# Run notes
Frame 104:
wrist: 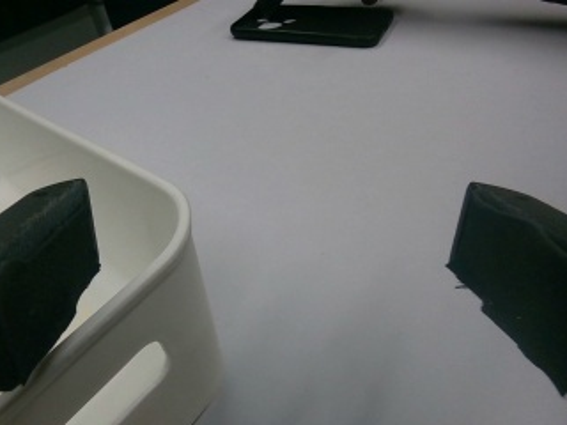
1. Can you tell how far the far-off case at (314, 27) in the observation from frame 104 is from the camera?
Its depth is about 41.5cm.
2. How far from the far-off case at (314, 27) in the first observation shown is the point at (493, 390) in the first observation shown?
Best guess: 37.6cm.
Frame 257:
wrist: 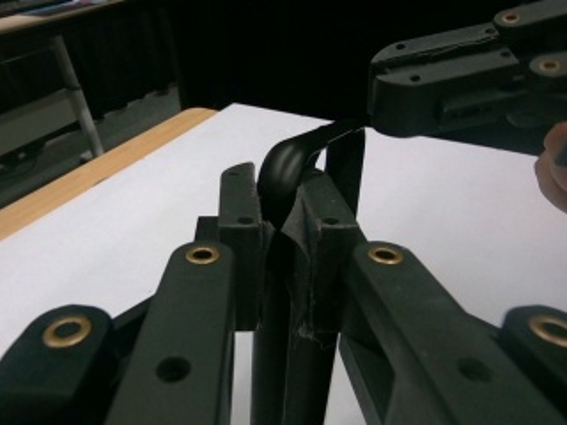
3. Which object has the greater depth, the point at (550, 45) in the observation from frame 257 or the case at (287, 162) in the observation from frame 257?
It would be the point at (550, 45) in the observation from frame 257.
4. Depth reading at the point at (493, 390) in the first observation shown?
15.3cm from the camera.
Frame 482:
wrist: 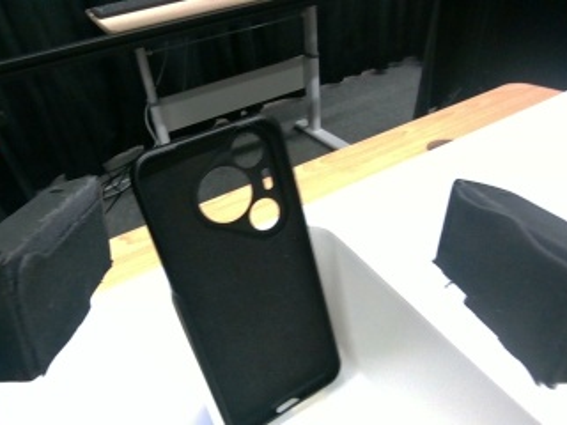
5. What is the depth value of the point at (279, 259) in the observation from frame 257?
Maybe 10.3cm.
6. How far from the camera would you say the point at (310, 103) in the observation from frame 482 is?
I'd say 185.2cm.
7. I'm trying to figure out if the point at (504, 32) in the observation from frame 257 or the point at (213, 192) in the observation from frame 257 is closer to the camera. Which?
The point at (504, 32) in the observation from frame 257 is in front.
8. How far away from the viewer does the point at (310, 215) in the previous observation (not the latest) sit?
Approximately 9.1cm.
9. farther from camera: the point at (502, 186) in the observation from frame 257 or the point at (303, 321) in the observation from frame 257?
The point at (502, 186) in the observation from frame 257.
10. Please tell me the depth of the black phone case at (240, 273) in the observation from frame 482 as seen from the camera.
It's 19.9cm away.
